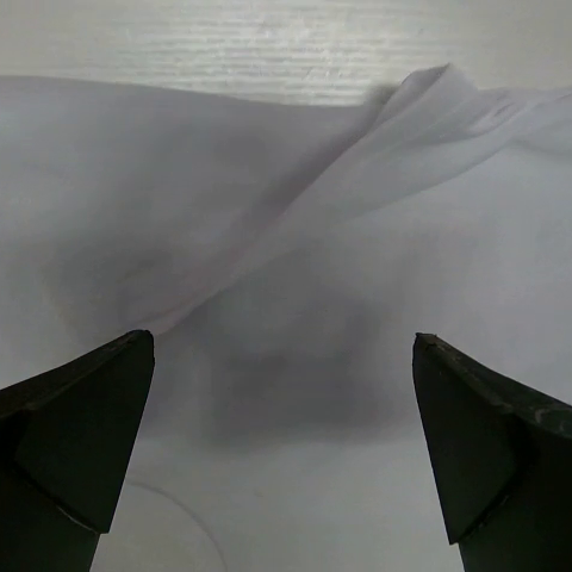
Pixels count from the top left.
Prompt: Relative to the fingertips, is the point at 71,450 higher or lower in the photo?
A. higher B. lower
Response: B. lower

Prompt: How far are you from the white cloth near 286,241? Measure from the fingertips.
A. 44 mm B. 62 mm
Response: A. 44 mm

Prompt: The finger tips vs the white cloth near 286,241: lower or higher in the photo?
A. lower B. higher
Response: A. lower

